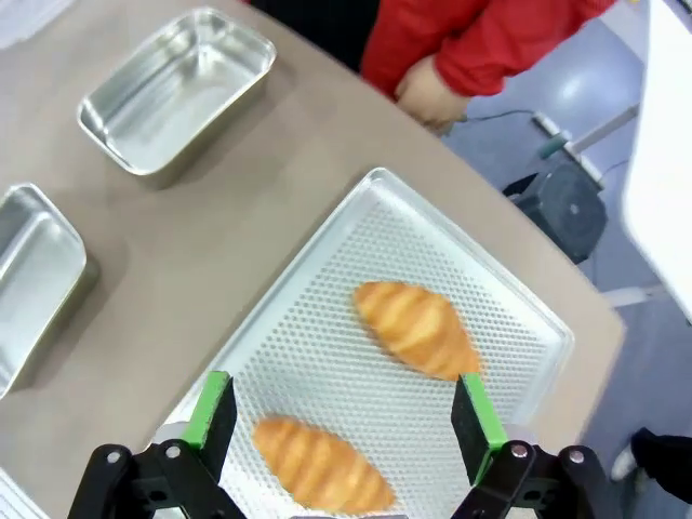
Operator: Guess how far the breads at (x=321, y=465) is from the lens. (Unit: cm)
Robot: 29.1 centimeters
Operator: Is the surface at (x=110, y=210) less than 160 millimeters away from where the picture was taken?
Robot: No
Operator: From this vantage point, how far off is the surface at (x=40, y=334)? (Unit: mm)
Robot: 247 millimeters
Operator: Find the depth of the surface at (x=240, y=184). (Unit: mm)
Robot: 366 millimeters
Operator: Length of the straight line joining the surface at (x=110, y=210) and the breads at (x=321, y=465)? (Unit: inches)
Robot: 12.1 inches
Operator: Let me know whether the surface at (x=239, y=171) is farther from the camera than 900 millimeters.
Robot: No
